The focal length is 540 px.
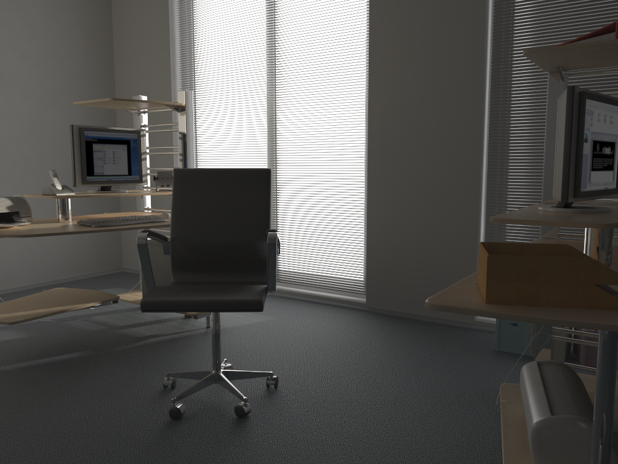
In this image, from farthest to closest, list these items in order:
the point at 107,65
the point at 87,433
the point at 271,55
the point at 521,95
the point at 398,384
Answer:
the point at 107,65 → the point at 271,55 → the point at 521,95 → the point at 398,384 → the point at 87,433

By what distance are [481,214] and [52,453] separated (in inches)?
108

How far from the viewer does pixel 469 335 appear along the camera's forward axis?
3.38 metres

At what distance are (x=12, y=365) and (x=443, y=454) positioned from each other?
7.46ft

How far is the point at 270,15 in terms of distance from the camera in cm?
436

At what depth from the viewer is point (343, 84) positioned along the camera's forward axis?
13.4 feet

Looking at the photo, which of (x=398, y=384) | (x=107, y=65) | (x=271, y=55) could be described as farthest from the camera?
(x=107, y=65)

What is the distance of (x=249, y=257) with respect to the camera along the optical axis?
259 centimetres

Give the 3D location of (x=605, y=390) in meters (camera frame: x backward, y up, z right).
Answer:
(-1.19, -0.35, 0.66)

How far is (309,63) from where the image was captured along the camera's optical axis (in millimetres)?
4116

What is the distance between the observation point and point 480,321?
3491mm

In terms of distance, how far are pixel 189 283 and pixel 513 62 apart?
2.35 meters

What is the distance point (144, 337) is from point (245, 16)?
271cm

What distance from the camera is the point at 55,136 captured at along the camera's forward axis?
4798mm

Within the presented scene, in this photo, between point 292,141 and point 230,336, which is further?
point 292,141

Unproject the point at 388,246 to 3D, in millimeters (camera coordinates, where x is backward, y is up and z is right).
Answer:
(-3800, -105, 568)

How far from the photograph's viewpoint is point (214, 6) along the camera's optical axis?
4.55 m

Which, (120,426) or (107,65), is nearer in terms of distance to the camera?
(120,426)

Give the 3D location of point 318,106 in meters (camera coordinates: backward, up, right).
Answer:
(-4.22, 0.99, 0.08)

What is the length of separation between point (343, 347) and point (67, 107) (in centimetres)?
347

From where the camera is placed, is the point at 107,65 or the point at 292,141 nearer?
the point at 292,141

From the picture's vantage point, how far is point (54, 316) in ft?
12.5

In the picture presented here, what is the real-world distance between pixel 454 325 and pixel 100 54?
408 centimetres
